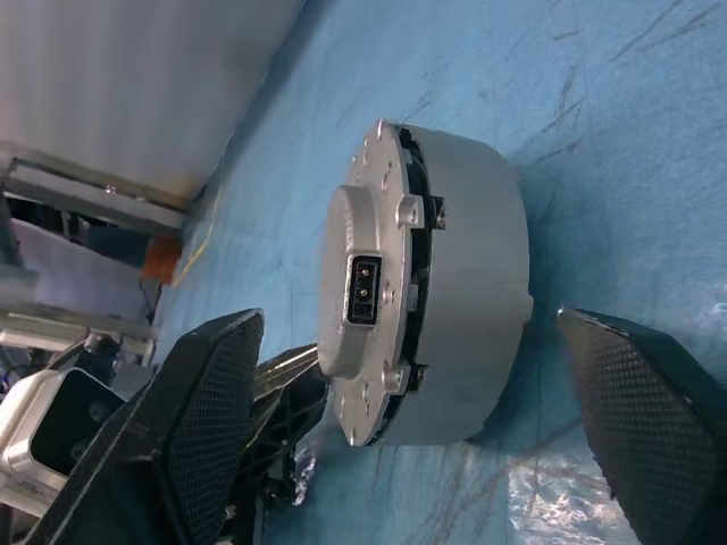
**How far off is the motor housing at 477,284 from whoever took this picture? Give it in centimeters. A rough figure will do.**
Depth: 10 centimeters.

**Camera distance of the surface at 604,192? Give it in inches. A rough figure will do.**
I'd say 5 inches.

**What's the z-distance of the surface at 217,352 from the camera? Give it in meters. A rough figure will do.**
The depth is 0.08 meters.

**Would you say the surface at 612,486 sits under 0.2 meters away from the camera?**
Yes.

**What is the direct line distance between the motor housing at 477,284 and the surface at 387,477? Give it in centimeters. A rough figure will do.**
Somewhere around 10 centimeters.

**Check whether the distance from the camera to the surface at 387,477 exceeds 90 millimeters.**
Yes.

